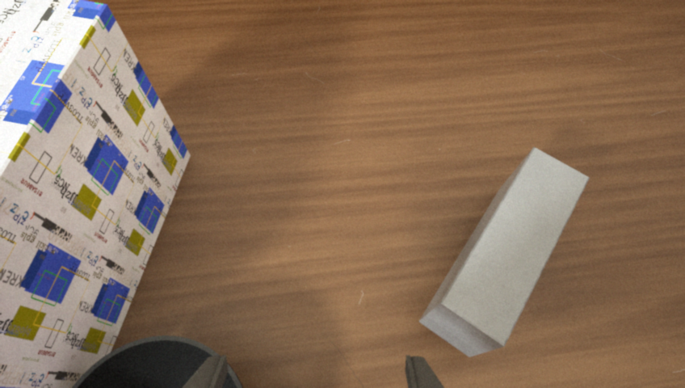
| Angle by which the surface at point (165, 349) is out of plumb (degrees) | 19 |
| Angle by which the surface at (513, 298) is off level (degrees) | 0 |
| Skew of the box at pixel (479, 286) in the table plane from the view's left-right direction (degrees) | 55 |
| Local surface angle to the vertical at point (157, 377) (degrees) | 42 |
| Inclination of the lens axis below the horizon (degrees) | 64 |
